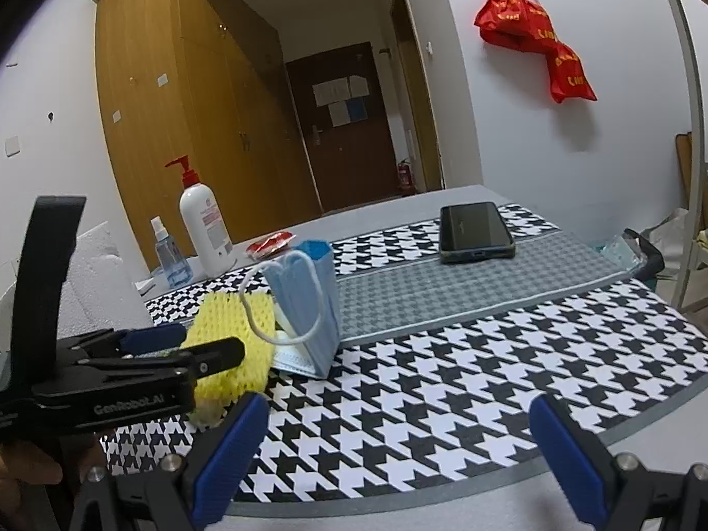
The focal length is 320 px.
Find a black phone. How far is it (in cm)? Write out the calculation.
Position in the image: (473, 231)
Endpoints: (439, 236), (507, 228)
Apparent span = √((507 − 439)² + (236 − 228)²) = 68 px
Physical span ≈ 7.6 cm
Distance from the camera = focal length × physical span ÷ apparent span = 320 × 7.6 ÷ 68 = 35.8 cm
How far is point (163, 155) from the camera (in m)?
1.126
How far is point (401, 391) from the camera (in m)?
0.181
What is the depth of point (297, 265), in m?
0.157
